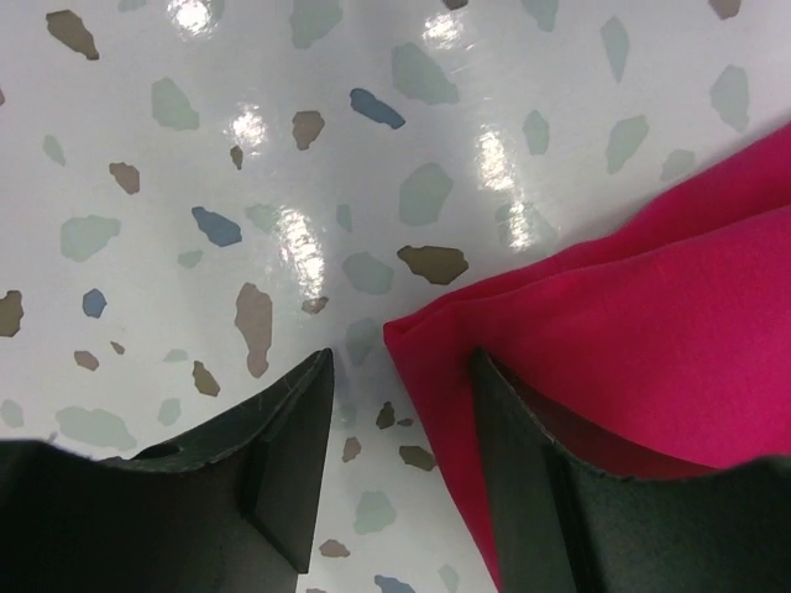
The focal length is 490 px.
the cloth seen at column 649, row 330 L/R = right
